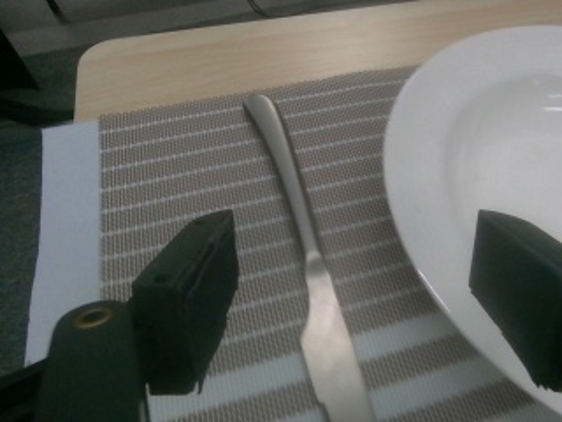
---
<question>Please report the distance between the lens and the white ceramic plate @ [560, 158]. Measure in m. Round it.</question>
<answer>0.19 m.</answer>
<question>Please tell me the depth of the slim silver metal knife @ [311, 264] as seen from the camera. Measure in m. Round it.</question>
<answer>0.18 m.</answer>
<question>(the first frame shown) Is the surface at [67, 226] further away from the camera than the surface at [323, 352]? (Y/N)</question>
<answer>Y.</answer>
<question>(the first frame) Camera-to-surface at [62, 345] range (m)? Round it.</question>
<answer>0.06 m.</answer>
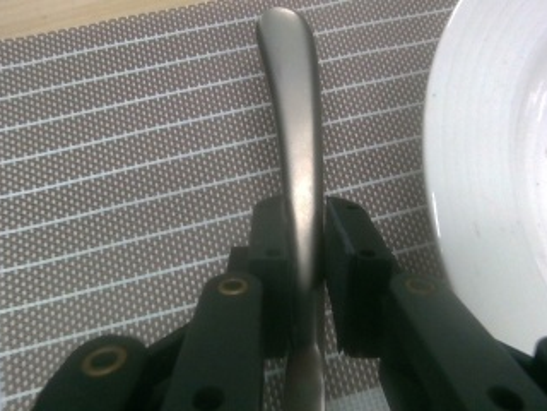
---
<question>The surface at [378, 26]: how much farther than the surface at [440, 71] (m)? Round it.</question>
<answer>0.04 m.</answer>
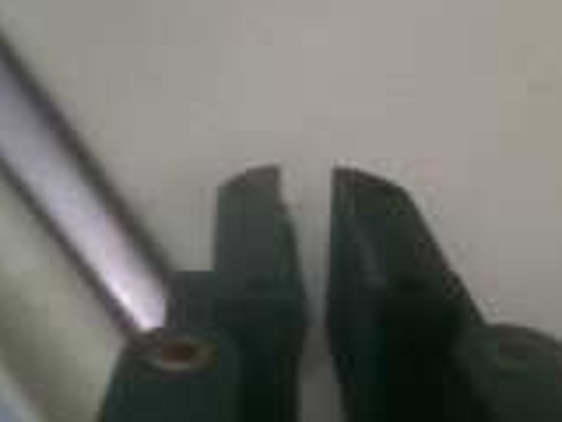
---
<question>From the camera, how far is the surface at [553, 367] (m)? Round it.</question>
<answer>0.07 m.</answer>
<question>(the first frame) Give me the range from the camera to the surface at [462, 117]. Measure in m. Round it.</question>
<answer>0.18 m.</answer>
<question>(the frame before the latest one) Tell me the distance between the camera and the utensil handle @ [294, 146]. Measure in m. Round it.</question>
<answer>0.10 m.</answer>
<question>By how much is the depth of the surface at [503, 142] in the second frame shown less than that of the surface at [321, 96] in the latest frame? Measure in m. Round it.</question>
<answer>0.02 m.</answer>
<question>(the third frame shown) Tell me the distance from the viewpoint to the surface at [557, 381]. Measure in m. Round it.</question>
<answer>0.07 m.</answer>
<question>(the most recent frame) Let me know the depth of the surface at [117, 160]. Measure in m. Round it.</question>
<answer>0.12 m.</answer>
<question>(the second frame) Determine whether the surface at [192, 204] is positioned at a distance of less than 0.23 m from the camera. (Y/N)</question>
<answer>Y.</answer>
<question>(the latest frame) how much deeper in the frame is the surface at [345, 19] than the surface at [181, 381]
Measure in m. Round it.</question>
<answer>0.06 m.</answer>
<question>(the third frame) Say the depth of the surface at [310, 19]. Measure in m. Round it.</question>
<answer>0.13 m.</answer>
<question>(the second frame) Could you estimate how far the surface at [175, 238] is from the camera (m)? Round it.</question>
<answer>0.12 m.</answer>
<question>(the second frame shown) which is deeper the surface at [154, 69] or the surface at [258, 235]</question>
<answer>The surface at [154, 69].</answer>
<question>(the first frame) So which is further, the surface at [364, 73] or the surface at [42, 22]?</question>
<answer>The surface at [42, 22].</answer>
